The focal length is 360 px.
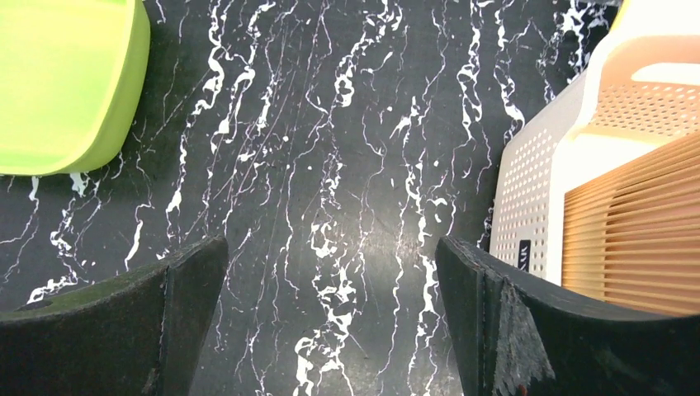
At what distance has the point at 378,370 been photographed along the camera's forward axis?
1.319 feet

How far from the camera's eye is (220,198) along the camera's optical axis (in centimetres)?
43.6

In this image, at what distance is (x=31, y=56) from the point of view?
0.465 m

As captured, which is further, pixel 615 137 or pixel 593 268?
pixel 615 137

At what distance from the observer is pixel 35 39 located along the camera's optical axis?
0.468 metres

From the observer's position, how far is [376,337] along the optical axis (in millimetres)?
408

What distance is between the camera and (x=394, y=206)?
434 mm

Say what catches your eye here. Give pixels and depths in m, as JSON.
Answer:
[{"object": "orange basket", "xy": [636, 239], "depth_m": 0.209}, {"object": "white basket", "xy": [524, 199], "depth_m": 0.328}]

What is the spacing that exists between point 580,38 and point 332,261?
0.438 meters

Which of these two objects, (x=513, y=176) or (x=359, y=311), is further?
(x=359, y=311)

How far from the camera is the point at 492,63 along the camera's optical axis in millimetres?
464

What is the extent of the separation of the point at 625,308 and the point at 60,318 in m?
0.111

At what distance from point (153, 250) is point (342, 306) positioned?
23.6cm

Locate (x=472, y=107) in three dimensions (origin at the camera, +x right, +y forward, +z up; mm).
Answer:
(155, 454, 120)

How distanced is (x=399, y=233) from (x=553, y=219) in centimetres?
18.7

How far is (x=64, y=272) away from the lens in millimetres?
422

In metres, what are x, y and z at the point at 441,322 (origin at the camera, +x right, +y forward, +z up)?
(0.104, 0.410, -0.139)

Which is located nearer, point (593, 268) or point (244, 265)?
point (593, 268)
